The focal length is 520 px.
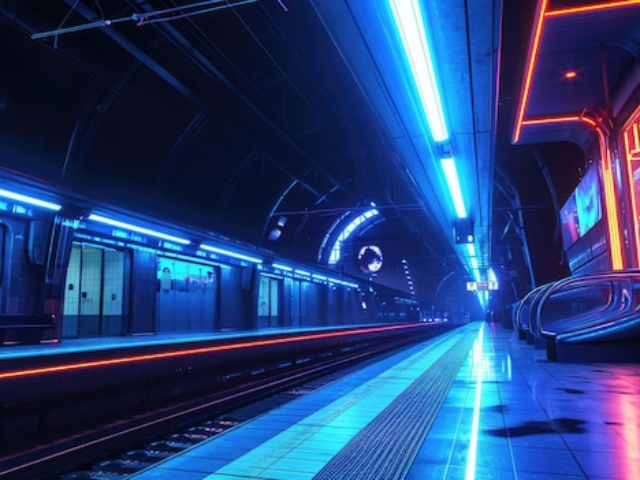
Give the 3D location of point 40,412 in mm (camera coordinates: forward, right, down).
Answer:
(6189, -3492, 2154)

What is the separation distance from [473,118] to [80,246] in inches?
469

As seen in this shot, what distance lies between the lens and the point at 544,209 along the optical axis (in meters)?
24.9

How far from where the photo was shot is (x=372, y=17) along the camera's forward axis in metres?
5.48

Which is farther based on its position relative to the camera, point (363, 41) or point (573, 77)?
point (573, 77)

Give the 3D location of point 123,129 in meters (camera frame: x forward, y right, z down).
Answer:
(14.71, -5.75, -3.25)

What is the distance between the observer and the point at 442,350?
638 inches

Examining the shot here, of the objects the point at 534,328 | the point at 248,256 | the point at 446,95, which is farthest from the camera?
the point at 248,256

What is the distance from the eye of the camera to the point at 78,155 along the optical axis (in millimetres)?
13024

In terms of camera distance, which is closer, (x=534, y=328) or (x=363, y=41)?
(x=363, y=41)

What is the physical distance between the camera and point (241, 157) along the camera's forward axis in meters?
20.4

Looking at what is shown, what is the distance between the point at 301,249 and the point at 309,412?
25.6 meters

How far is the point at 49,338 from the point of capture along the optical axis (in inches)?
460

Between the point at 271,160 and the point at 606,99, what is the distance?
1138 cm

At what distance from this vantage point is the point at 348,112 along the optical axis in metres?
17.6

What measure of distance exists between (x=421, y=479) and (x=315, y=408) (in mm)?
3543

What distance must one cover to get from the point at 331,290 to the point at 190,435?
29.8m

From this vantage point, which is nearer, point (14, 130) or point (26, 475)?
point (26, 475)

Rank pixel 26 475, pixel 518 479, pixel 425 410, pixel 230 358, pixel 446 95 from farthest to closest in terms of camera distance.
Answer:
pixel 230 358 → pixel 446 95 → pixel 425 410 → pixel 26 475 → pixel 518 479

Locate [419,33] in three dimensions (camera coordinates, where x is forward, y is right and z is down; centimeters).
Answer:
(576, 107, -225)

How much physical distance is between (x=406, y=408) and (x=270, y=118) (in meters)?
12.0

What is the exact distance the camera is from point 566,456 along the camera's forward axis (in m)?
4.04

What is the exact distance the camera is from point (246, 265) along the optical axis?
72.5ft
